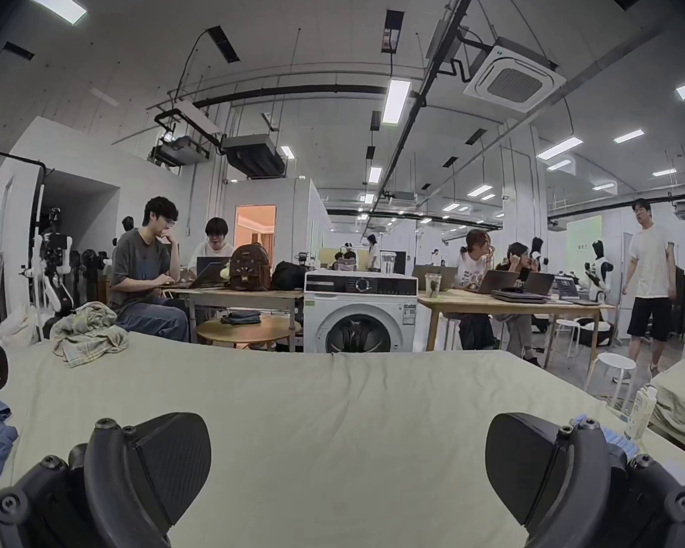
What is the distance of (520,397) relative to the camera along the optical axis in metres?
0.498

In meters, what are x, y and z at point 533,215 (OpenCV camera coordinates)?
(4.787, -1.576, 5.025)

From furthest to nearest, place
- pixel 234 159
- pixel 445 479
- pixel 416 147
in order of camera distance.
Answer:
1. pixel 416 147
2. pixel 234 159
3. pixel 445 479

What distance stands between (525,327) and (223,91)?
670.2cm

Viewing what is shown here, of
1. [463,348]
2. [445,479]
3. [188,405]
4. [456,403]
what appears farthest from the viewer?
[463,348]

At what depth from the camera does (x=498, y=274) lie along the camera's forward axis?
1.526m

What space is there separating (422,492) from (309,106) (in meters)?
7.228

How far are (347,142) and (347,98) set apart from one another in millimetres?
1793

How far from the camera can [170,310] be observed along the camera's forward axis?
4.170 feet

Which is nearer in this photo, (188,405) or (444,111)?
(188,405)

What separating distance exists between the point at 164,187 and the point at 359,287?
582.8 centimetres

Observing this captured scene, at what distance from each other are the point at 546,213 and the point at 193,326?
7413 mm

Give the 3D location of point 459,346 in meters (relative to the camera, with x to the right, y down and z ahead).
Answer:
(1.063, 0.645, 2.049)

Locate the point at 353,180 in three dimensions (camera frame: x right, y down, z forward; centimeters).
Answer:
(35.8, -313.7, 803.6)

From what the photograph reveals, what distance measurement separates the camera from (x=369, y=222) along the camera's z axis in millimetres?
8175

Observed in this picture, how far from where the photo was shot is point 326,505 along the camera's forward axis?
0.769 feet

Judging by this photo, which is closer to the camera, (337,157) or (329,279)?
(329,279)

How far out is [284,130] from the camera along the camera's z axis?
6.429 m

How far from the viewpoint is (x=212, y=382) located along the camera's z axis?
0.567 m

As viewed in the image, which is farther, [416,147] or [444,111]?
[416,147]

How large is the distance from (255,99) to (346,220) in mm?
4705

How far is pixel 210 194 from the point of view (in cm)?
543.3

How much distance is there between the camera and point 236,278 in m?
1.307
